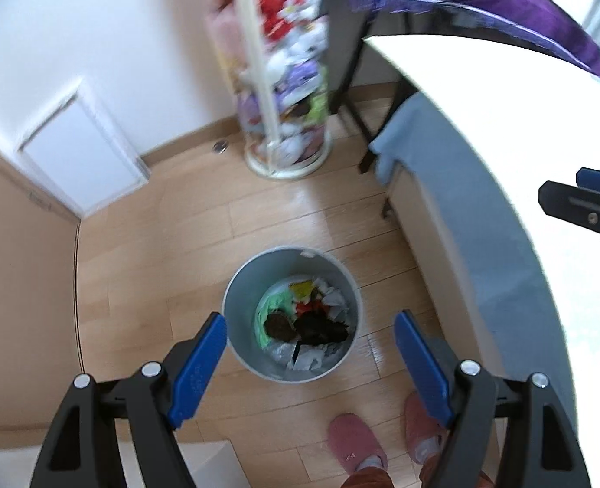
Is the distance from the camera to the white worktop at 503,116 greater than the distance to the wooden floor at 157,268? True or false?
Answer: False.
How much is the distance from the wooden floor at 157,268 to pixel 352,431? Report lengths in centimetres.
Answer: 71.7 cm.
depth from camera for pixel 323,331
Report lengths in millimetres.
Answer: 575 mm.
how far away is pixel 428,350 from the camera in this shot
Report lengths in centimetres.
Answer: 8.1 cm.
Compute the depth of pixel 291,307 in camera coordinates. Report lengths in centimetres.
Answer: 64.0 cm.
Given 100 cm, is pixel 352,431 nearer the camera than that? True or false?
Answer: True.
